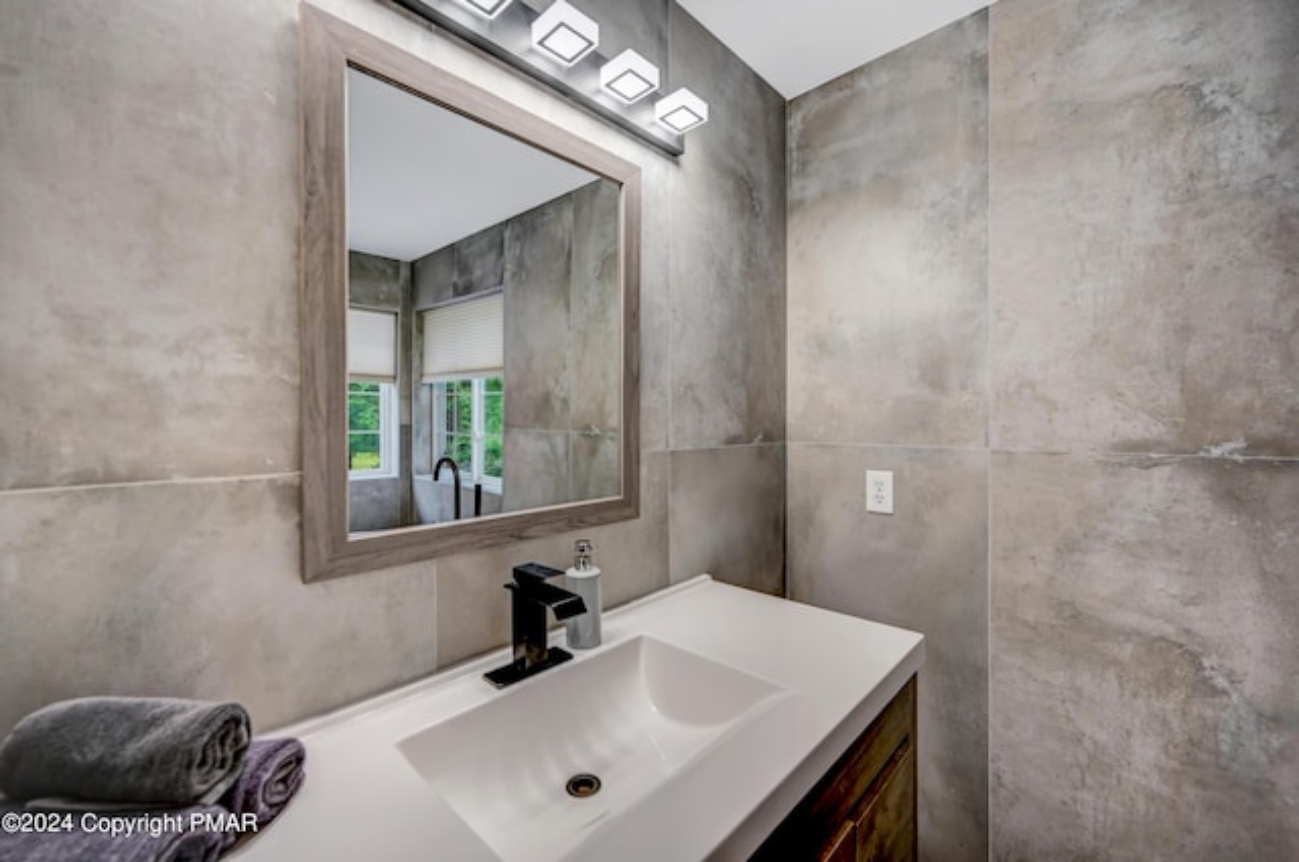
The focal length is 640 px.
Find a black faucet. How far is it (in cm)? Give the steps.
Location: (534, 623)
Opposite edges: (518, 680), (549, 566)
Apparent size = sqrt((549 - 518)^2 + (680 - 566)^2) = 118 px
True size: about 17.2 cm
Distance = focal length * true size / apparent size = 640 * 17.2 / 118 = 93.3 cm
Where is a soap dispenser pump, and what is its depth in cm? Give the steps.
Location: (589, 595)
Opposite edges: (585, 540), (585, 648)
Apparent size = 648 - 540 = 108 px
True size: about 17.3 cm
Distance = focal length * true size / apparent size = 640 * 17.3 / 108 = 102.5 cm
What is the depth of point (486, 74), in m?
0.978
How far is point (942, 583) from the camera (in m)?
1.404
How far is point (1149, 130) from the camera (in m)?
1.157
